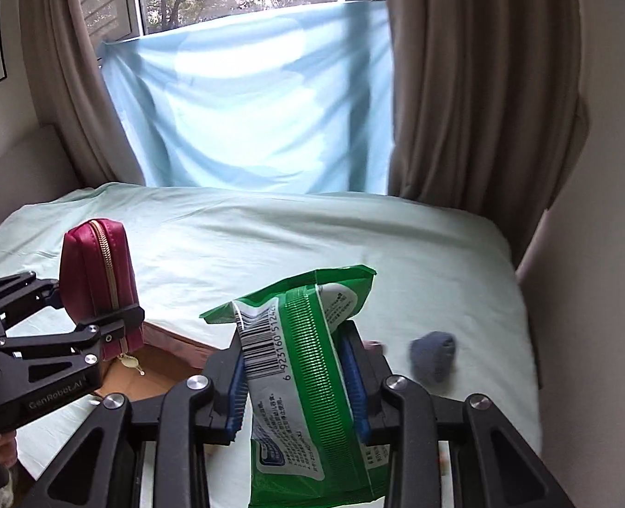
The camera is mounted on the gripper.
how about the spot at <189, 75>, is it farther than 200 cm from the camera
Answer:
No.
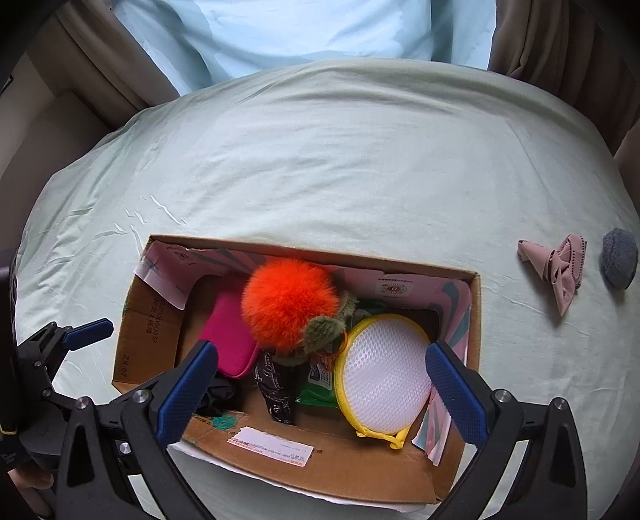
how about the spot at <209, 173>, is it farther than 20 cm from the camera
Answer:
Yes.
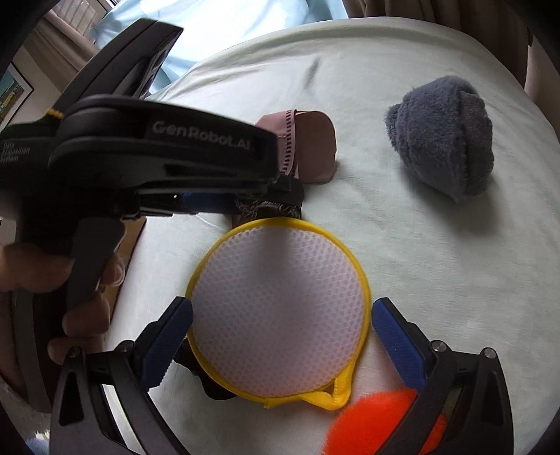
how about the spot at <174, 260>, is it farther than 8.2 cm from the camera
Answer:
Yes.
